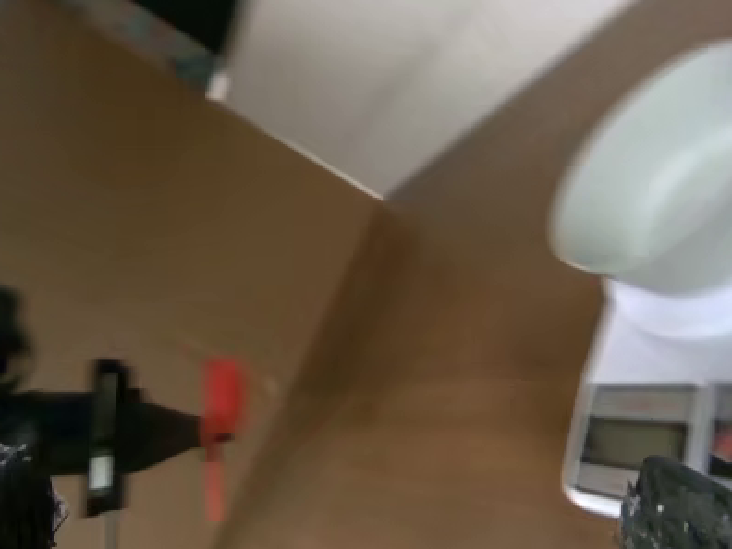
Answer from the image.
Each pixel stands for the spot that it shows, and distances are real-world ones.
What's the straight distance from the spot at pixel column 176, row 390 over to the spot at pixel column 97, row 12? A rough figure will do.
Approximately 698 mm.
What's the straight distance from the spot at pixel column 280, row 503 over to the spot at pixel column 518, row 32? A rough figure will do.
Approximately 640 mm.
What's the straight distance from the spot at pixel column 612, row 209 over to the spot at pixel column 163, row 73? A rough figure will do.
Approximately 965 mm.
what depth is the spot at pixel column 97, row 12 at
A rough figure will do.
Approximately 1061 mm.
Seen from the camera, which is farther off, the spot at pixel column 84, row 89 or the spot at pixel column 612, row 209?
The spot at pixel column 84, row 89.
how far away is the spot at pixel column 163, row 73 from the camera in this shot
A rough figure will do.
Approximately 1080 mm.
